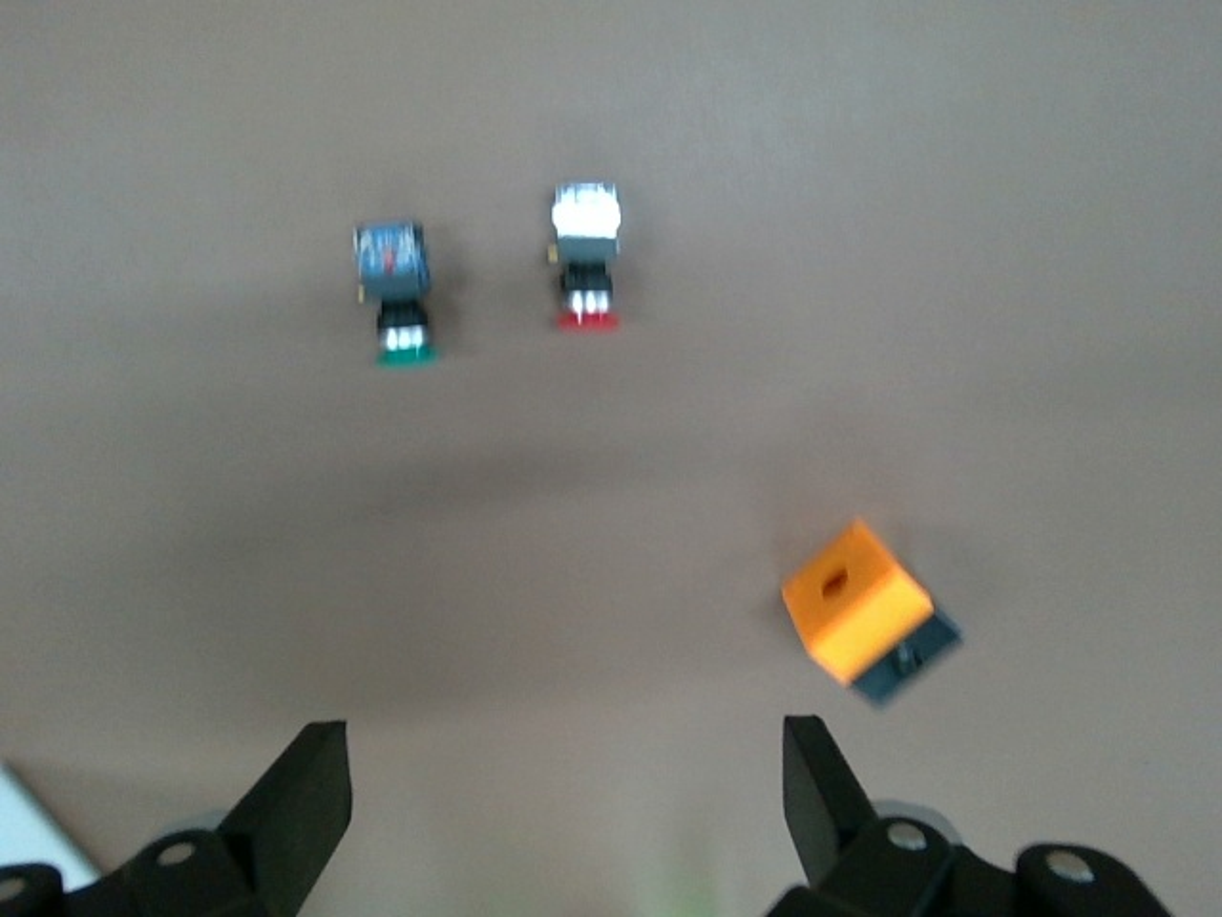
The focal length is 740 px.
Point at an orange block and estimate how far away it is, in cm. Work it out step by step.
Position in the image: (856, 604)
Edge pixels: (811, 558), (915, 676)
Size in pixels = √((915 - 811)² + (676 - 558)²) = 157 px
Actual size ≈ 9.5 cm
Depth = focal length × actual size / size in pixels = 740 × 9.5 / 157 = 44.8 cm
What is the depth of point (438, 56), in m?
0.395
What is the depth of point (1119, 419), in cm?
46.5
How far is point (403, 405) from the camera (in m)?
0.461
